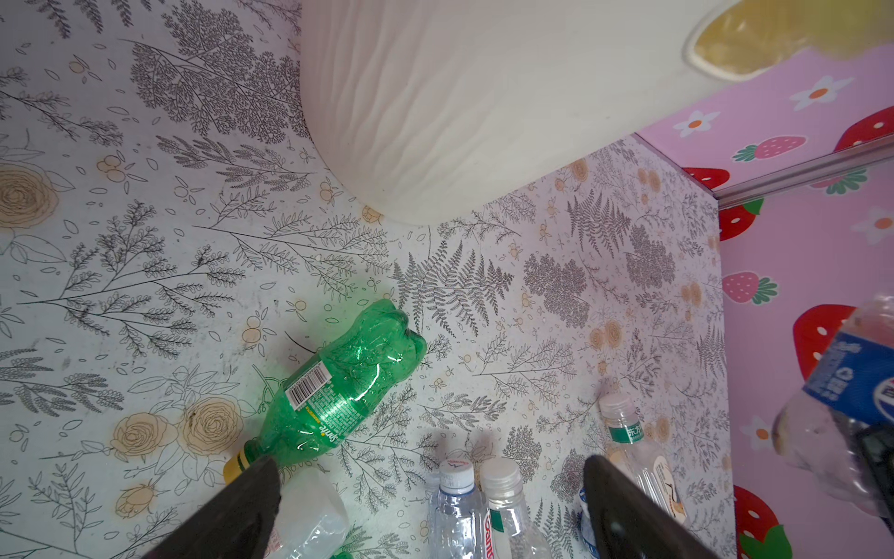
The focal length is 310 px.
Question: Given the white-labelled bottle at 638,457, is the green bottle at 336,389 left or right of it in the image?
Answer: left

Question: The white-labelled bottle at 638,457 is the goal; which way does the green bottle at 336,389 move relative to the camera: farther or closer?
Answer: farther

